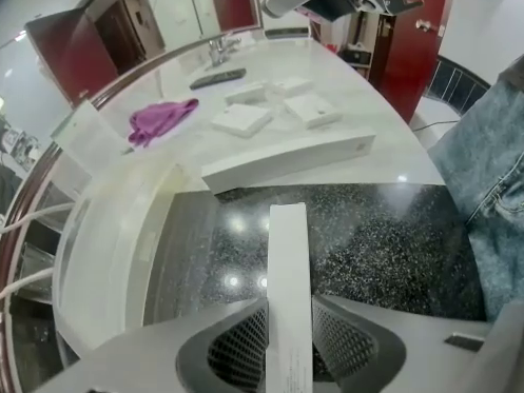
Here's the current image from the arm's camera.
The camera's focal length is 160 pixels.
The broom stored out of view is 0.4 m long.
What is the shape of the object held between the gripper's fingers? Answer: Long and rectangular
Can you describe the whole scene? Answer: A wide-angle view looks past two gripper fingers holding a long white box over a black speckled surface. Beyond it, a white counter holds several more white boxes, a crumpled purple cloth and a dark remote-like object. Red doors are visible in the background, and someone in blue denim stands at the right.
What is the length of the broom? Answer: The broom is 0.4 m long.
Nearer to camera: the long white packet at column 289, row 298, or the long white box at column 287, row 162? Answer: The long white packet is nearer.
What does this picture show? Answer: A gripper holds a long white box above a black speckled surface, with more white boxes and a purple cloth on a white countertop beyond it.
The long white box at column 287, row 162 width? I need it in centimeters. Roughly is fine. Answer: Around 3 centimeters, I'd say.
